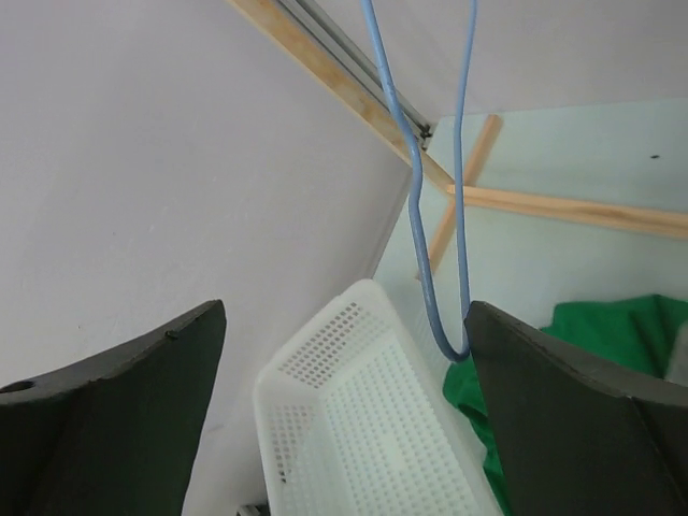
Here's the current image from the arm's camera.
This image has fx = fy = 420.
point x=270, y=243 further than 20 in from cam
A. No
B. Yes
B. Yes
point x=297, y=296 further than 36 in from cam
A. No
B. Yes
A. No
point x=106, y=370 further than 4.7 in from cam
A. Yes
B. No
B. No
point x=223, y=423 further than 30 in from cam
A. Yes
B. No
B. No
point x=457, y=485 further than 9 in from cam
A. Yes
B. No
A. Yes
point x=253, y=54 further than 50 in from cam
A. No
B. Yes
A. No
